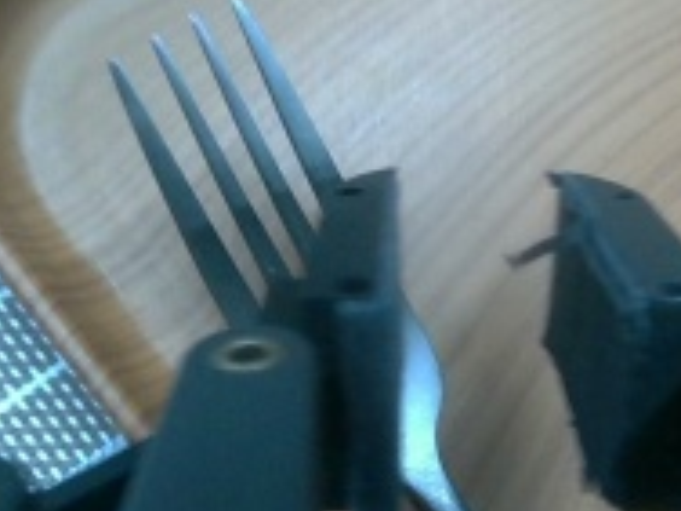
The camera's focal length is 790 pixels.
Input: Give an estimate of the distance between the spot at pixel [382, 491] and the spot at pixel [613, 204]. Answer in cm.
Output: 4.2 centimeters
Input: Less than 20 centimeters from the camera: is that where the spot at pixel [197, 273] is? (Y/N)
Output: Y
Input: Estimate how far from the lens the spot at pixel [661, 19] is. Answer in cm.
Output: 13.1 centimeters
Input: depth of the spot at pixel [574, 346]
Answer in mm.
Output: 89 millimeters
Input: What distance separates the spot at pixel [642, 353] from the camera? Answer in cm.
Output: 7.3 centimeters
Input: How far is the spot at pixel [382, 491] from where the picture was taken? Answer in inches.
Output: 3.2 inches
